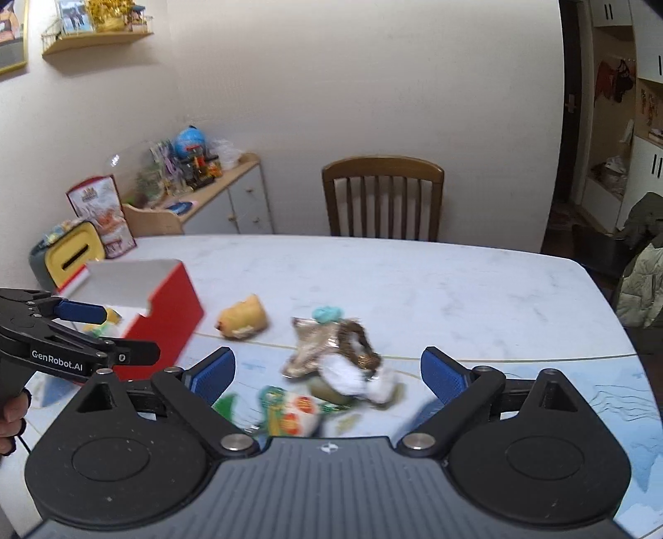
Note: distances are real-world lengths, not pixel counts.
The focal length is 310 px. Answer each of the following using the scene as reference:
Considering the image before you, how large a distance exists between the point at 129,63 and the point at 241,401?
131.2 cm

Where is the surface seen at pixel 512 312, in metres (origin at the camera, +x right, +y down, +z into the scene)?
(0.311, 0.069, 0.428)

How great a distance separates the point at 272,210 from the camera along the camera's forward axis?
144.0cm

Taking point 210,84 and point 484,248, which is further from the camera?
point 210,84

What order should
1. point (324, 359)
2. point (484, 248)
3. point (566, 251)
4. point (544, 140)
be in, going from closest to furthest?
point (324, 359)
point (484, 248)
point (544, 140)
point (566, 251)

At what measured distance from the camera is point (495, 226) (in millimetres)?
1168

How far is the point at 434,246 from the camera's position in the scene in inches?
23.87

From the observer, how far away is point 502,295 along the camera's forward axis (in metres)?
0.463

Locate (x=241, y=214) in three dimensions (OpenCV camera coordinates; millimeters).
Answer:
(-340, -230, 1211)

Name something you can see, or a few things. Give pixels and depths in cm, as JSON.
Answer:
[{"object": "cluttered sideboard", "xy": [220, 195], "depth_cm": 104.4}]

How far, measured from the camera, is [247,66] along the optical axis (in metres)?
1.047

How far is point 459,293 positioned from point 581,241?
3.939 feet

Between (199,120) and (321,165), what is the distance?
642 millimetres

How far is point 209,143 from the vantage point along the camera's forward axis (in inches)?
49.63

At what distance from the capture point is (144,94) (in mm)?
963

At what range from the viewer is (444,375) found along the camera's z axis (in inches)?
4.03

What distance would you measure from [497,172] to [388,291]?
90.0cm

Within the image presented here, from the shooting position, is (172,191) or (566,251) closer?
(172,191)
